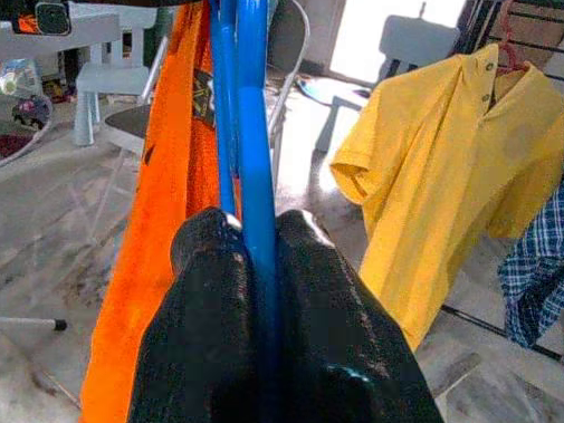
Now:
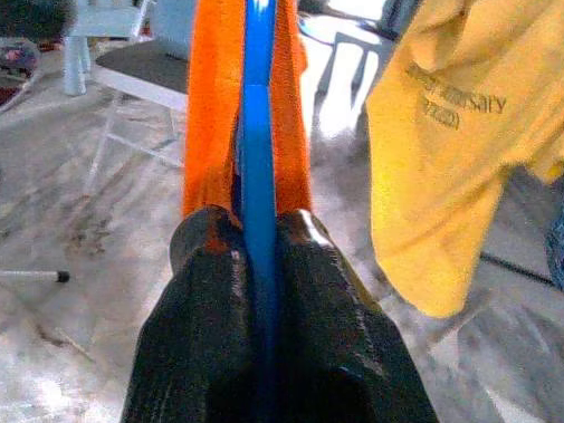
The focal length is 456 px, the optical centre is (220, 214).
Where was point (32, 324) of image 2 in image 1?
[27, 372]
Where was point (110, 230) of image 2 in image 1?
[109, 279]
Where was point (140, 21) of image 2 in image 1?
[149, 82]
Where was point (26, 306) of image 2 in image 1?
[22, 353]
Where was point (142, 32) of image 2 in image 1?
[150, 91]
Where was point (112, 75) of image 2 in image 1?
[120, 134]
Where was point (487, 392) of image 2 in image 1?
out of view
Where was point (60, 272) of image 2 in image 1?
[58, 321]
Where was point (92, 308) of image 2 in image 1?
[86, 358]
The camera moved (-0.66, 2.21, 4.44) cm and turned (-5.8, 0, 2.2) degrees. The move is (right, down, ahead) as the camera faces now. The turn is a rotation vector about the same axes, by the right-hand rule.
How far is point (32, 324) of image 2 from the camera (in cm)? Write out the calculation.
In image 1: (27, 372)
Lens distortion: small
Without the rotation = (27, 372) rotated by (5.8, 0, -2.2) degrees = (38, 329)
Shift in x = 38 − 32 = 6 px, too small to triangulate
Estimated depth ≈ 92.2 cm
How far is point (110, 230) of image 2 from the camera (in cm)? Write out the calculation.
In image 1: (109, 279)
Lens distortion: small
Without the rotation = (109, 279) rotated by (5.8, 0, -2.2) degrees = (112, 237)
Shift in y = 237 − 230 = 7 px, too small to triangulate
Estimated depth ≈ 113.3 cm
